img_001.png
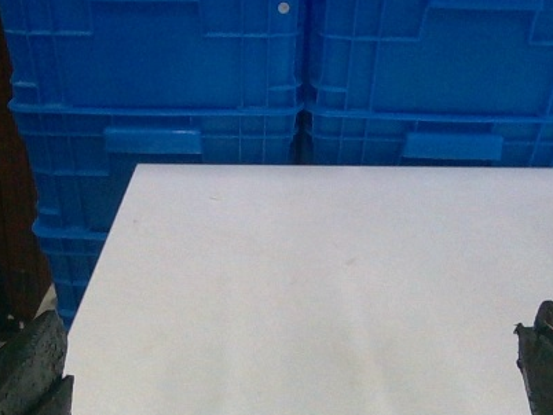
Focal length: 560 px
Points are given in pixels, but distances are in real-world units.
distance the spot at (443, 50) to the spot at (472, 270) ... 23 centimeters
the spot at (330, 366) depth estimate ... 36 centimeters
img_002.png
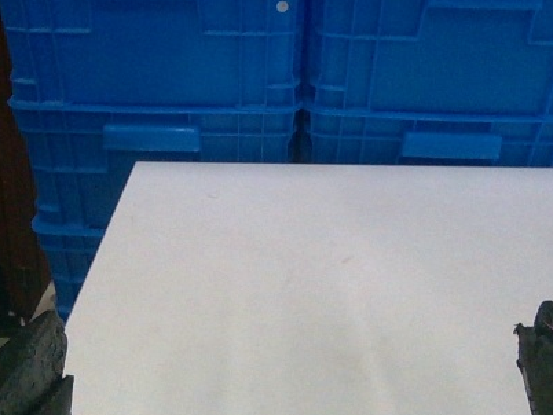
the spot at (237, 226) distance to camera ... 49 centimeters
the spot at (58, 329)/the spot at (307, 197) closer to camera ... the spot at (58, 329)
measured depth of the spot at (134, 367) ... 35 centimeters
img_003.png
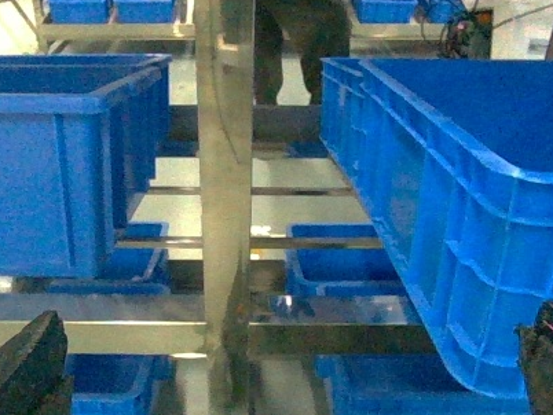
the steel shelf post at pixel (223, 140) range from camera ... 39 centimeters
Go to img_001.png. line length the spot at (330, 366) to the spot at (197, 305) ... 11 centimeters
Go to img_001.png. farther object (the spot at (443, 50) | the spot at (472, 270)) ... the spot at (443, 50)
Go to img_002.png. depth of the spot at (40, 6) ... 51 centimeters
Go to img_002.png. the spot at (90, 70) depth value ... 55 centimeters
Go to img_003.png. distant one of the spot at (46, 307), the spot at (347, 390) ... the spot at (347, 390)
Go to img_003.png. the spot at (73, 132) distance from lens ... 47 centimeters
